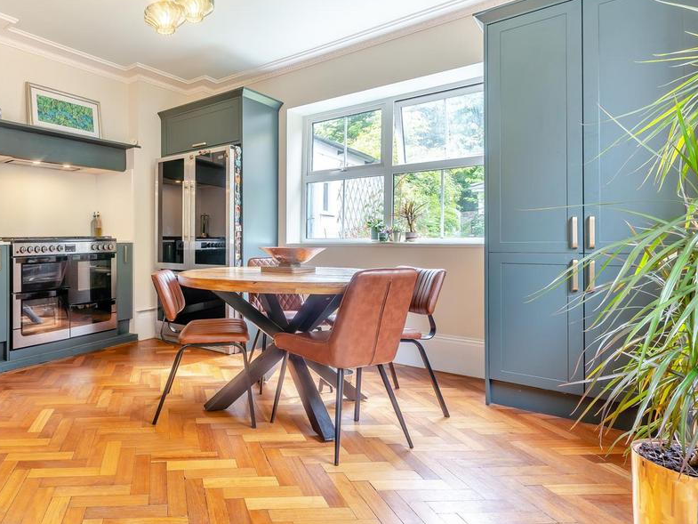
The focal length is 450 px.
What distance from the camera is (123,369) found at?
10.8 ft

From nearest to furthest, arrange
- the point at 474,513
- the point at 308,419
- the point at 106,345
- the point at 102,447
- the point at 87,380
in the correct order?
the point at 474,513 < the point at 102,447 < the point at 308,419 < the point at 87,380 < the point at 106,345

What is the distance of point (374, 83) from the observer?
376 cm

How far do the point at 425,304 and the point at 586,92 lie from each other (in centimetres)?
140

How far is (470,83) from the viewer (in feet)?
11.5

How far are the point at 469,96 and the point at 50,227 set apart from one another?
12.7 feet

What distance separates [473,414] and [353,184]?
2.28 m

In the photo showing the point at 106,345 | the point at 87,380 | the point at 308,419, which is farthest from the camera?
the point at 106,345

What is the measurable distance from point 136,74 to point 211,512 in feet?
13.7

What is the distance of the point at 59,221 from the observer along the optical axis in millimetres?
4059

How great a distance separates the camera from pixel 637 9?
7.55 ft

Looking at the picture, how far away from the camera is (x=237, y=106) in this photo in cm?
393

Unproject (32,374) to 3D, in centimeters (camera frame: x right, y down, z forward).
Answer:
(-231, 82, 313)

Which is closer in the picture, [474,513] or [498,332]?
[474,513]

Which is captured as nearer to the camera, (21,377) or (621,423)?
(621,423)

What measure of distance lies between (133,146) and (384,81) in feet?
8.01

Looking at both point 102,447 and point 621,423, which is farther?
point 621,423

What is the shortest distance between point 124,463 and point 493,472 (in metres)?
1.56

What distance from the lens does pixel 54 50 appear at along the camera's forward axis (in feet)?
12.1

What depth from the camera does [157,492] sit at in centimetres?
168

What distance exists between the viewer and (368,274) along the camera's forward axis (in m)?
1.86

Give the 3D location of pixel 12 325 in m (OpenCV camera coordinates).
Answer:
(-2.58, 0.48, 3.27)

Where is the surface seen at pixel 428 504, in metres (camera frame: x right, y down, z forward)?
(0.28, 0.88, 1.68)
